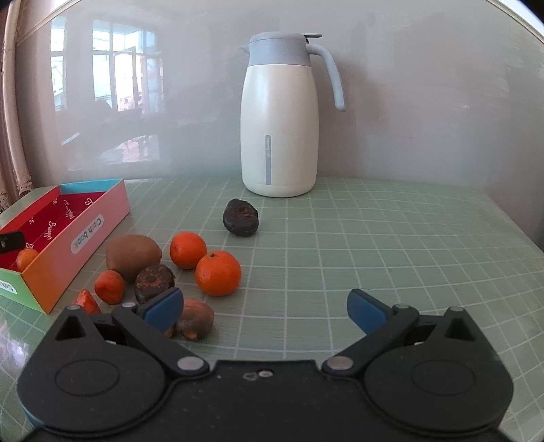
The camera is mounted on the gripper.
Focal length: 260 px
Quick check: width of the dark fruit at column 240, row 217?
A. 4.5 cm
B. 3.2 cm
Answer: A
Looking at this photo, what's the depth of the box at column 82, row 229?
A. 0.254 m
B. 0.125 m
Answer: A
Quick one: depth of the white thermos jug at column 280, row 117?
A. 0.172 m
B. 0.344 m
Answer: B
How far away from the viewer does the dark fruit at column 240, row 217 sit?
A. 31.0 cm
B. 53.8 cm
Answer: A
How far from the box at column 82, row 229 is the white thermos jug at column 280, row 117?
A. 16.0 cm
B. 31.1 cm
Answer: B
